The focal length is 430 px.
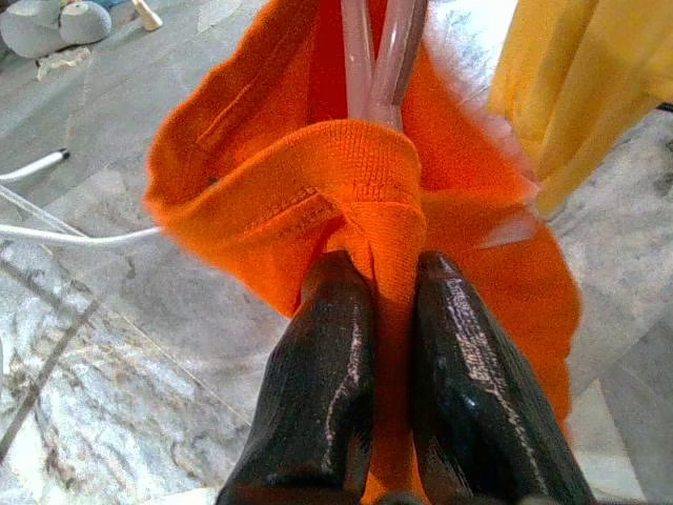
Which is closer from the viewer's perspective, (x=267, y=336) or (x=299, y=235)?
(x=299, y=235)

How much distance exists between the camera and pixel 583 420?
665mm

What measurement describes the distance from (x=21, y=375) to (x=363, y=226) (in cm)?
99.7

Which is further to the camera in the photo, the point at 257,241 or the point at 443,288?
the point at 257,241

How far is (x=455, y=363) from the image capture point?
0.06 meters

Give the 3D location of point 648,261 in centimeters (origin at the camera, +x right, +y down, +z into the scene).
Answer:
(56.2, 2.4, 76.6)

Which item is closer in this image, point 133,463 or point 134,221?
point 133,463

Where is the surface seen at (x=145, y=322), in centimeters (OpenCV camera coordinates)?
(-37.5, 14.7, 84.3)

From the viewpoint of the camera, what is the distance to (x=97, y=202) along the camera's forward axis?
102.4 centimetres

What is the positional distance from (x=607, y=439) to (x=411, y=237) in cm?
75.8

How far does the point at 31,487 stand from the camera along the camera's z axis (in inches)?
28.28

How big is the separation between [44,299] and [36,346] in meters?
0.10

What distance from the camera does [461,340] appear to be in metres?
0.06

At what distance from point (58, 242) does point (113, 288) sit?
174 mm

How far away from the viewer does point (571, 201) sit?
0.85 m

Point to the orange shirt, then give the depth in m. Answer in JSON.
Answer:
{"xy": [369, 199], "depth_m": 0.073}

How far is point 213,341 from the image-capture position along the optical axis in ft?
2.63

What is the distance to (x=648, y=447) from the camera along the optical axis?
636mm

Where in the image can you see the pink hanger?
[380, 58]
